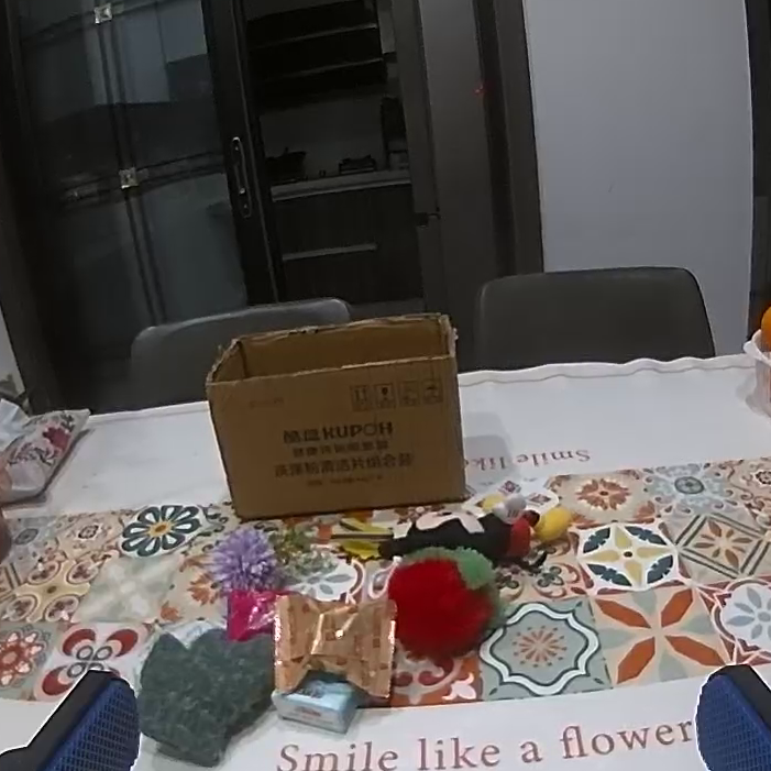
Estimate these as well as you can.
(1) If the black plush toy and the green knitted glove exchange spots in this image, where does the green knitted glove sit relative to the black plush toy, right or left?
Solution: Right
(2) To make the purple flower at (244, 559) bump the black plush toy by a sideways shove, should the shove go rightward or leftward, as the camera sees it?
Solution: Rightward
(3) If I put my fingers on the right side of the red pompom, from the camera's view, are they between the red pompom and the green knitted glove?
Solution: No
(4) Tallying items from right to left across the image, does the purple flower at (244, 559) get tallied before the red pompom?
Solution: No
